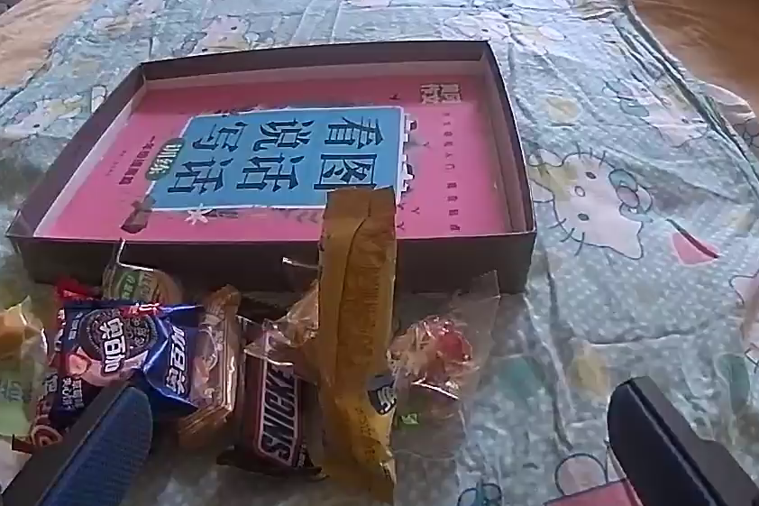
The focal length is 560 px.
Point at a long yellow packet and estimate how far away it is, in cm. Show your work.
Pixel: (356, 242)
Endpoints: (309, 344), (388, 344)
Apparent size = 388 − 309 = 79 px
Physical size ≈ 2.8 cm
Depth = focal length × physical size ÷ apparent size = 560 × 2.8 ÷ 79 = 19.8 cm
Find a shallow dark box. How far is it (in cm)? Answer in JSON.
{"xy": [432, 262], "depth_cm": 26.7}
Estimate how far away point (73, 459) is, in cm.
8.0
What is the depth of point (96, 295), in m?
0.265
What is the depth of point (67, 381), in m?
0.194
